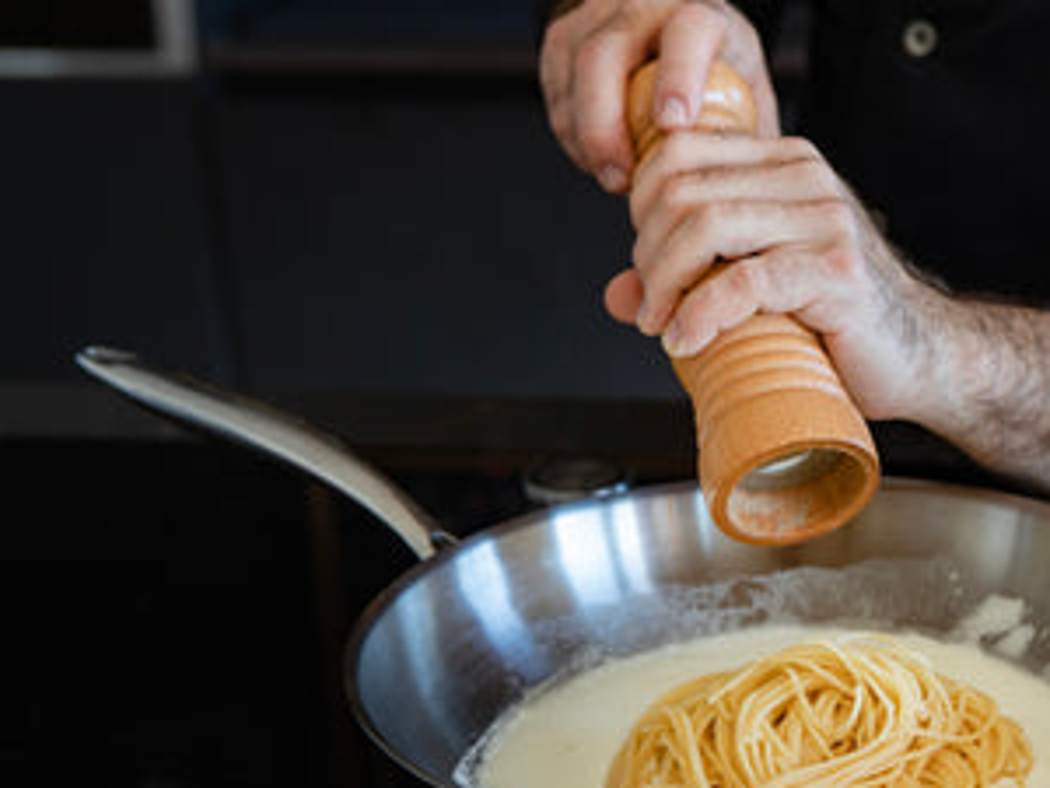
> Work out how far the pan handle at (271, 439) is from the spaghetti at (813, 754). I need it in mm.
224
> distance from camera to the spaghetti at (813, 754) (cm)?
83.7
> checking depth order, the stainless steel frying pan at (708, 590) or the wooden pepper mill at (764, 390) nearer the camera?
wooden pepper mill
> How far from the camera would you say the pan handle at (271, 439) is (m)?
0.916
